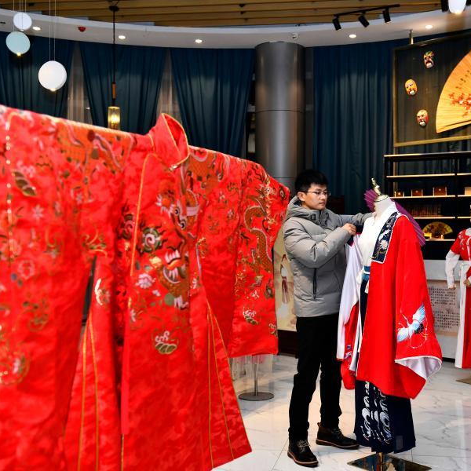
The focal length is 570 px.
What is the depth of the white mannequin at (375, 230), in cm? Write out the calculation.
Edges: (394, 202), (361, 263)
Real span: about 33.2 cm
Apparent span = sqrt((394 - 361)^2 + (263 - 202)^2) = 69 px
Distance = focal length * real span / apparent span = 570 * 33.2 / 69 = 274.3 cm
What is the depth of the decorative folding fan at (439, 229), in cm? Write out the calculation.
Edges: (422, 230), (452, 230)
Real span: about 34.4 cm
Apparent span = 452 - 422 = 30 px
Distance = focal length * real span / apparent span = 570 * 34.4 / 30 = 653.6 cm
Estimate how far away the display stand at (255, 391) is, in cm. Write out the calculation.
Edges: (255, 363), (255, 401)
Real span: about 28.3 cm
Apparent span = 401 - 363 = 38 px
Distance = focal length * real span / apparent span = 570 * 28.3 / 38 = 424.5 cm
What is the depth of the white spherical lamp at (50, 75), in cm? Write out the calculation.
Edges: (52, 60), (52, 92)
Real span: about 28.7 cm
Apparent span = 92 - 60 = 32 px
Distance = focal length * real span / apparent span = 570 * 28.7 / 32 = 511.2 cm
